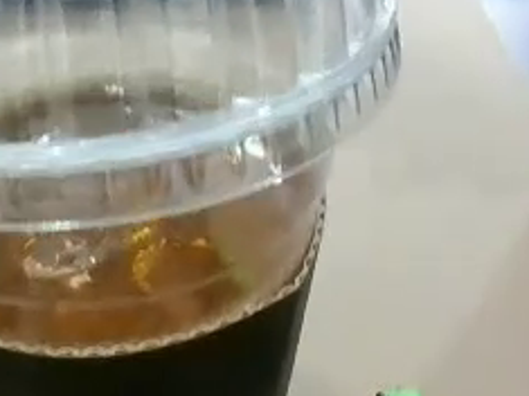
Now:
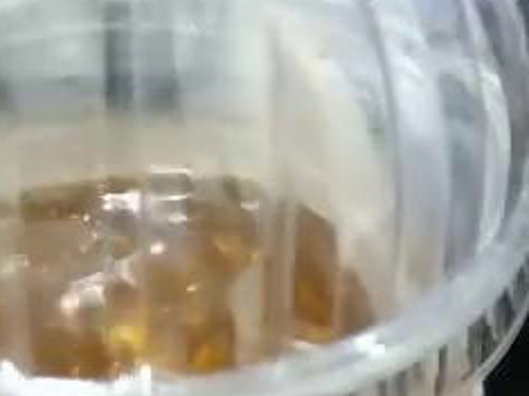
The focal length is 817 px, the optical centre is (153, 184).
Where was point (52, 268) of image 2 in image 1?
moved
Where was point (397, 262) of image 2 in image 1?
moved
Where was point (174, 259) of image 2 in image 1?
moved
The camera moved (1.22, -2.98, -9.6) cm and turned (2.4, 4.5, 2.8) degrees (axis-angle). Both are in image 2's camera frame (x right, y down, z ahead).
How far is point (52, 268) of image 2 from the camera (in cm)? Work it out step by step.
In image 1: it moved, so can't triangulate
Estimated depth ≈ 7.6 cm
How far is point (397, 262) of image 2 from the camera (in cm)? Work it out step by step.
In image 1: it moved, so can't triangulate
Estimated depth ≈ 7.9 cm
